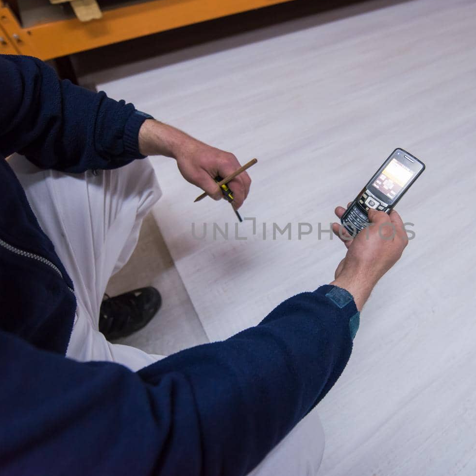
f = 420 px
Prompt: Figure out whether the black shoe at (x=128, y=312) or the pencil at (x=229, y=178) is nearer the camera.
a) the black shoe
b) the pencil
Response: b)

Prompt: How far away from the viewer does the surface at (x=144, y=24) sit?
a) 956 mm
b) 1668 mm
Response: a)

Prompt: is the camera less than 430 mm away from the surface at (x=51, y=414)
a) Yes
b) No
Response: a)

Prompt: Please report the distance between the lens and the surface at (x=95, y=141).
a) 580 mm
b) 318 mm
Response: a)

